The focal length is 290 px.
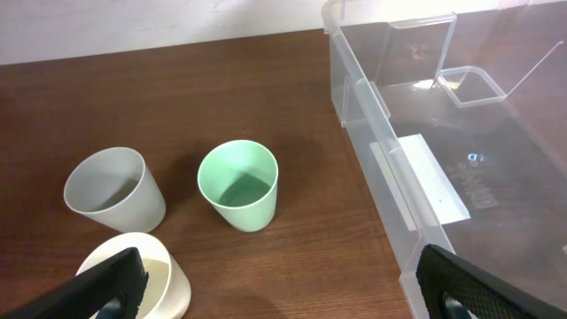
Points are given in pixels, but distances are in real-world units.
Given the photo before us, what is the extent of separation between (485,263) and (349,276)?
13.9 cm

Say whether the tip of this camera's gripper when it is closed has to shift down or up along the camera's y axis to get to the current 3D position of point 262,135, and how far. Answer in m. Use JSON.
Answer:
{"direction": "up", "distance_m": 0.069}

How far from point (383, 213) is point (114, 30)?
1.825ft

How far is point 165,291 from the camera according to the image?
21.2 cm

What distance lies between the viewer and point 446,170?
353 mm

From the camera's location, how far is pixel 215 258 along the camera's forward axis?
1.019ft

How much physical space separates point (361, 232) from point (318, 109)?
7.70 inches

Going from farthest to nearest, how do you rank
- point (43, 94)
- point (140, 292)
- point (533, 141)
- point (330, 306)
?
point (43, 94), point (533, 141), point (330, 306), point (140, 292)

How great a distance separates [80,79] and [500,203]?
0.672m

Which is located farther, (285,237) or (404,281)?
(285,237)

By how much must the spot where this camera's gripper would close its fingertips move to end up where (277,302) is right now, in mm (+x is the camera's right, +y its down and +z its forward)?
(-5, 106, 186)

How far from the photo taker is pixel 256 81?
0.478 m

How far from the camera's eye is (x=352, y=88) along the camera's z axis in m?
0.299

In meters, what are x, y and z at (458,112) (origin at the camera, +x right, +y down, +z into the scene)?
(0.248, -0.069, 0.406)

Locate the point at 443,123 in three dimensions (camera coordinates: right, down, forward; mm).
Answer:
(220, -51, 396)

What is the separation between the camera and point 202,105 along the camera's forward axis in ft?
1.486

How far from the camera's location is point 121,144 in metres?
0.417

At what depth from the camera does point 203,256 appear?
31.2cm

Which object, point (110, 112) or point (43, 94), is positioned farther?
point (43, 94)

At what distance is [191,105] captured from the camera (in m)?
0.454

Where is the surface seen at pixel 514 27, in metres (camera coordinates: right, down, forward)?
(0.310, -0.178, 0.383)

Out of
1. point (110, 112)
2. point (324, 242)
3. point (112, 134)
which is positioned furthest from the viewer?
point (110, 112)

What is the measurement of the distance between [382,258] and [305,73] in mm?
313

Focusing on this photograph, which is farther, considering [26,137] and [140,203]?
[26,137]

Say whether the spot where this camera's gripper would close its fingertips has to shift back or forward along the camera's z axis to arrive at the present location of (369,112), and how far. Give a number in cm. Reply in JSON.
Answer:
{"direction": "forward", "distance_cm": 14.8}

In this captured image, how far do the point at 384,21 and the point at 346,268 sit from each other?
0.309m

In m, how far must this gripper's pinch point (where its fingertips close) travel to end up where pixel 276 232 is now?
0.233
